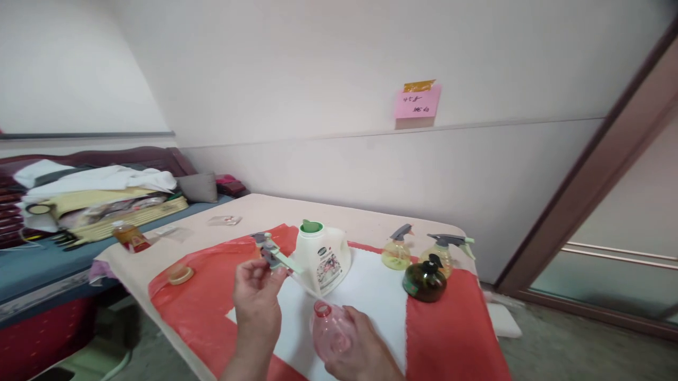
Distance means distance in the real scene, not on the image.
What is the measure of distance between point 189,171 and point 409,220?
1.77 meters

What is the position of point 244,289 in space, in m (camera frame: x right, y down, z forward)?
(-0.129, 0.180, 0.211)

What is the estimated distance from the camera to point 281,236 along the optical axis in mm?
670

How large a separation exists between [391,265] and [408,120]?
702mm

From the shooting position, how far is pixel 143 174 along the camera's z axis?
2.720 ft

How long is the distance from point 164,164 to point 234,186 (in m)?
0.69

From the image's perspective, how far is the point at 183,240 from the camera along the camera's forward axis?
66.8 centimetres

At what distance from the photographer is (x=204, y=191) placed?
1.02 m

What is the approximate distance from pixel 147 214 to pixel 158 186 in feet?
0.71

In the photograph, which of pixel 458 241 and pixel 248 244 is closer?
pixel 458 241

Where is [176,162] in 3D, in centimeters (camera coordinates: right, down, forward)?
(-137.6, -31.4, 123.8)

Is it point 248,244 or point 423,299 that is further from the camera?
point 248,244

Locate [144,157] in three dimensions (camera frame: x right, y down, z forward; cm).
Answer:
(-151.3, -34.5, 110.3)

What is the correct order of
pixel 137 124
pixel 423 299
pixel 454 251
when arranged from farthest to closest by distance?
pixel 137 124
pixel 454 251
pixel 423 299

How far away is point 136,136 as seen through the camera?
3.806ft

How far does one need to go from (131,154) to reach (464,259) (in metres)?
2.15

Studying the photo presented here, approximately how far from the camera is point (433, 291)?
0.43m

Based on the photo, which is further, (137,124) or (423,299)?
(137,124)

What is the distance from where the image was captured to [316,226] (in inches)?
14.52

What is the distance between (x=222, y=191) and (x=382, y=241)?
1232 millimetres

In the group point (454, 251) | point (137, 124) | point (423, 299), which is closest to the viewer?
point (423, 299)

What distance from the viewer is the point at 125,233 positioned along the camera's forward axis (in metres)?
0.54

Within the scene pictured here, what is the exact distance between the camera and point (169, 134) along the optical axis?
1275 mm
